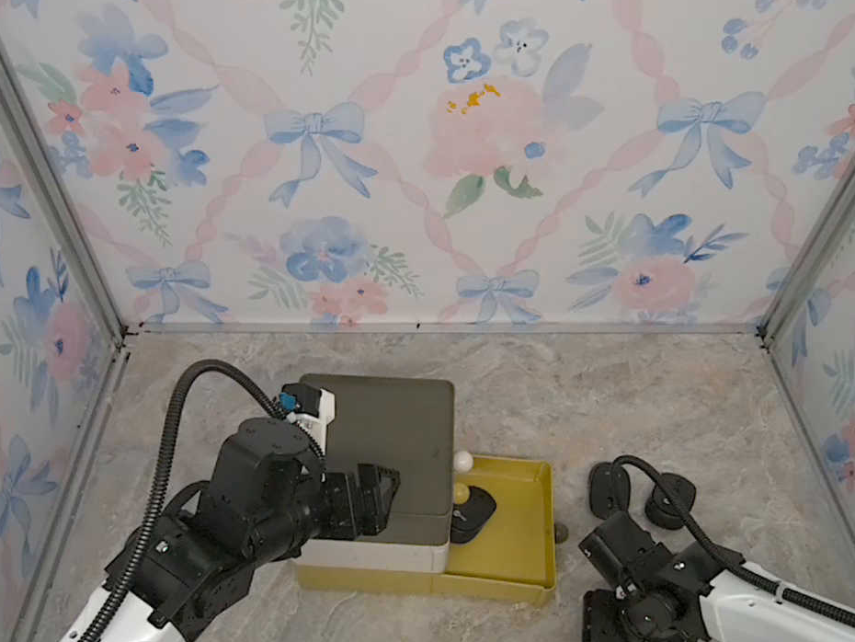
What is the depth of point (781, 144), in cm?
100.8
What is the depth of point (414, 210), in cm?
108.9
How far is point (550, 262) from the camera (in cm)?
117.0
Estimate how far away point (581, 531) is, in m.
0.986
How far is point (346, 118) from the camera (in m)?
0.978
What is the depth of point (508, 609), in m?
0.913
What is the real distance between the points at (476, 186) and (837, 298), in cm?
61.0
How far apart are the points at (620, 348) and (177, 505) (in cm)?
89.6
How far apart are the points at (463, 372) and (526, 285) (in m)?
0.196
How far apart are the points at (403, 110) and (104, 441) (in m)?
0.687
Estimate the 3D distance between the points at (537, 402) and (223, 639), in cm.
60.1
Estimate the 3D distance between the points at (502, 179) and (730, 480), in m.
0.574
